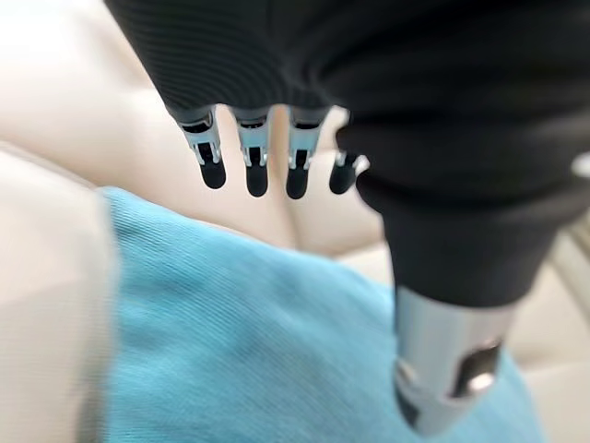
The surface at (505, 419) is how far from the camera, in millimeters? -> That's 189 mm.
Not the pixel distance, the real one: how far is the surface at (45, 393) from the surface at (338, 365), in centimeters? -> approx 13.7 cm
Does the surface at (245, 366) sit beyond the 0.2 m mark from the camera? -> no
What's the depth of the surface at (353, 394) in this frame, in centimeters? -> I'd say 13.2 cm.
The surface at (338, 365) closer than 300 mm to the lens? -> yes
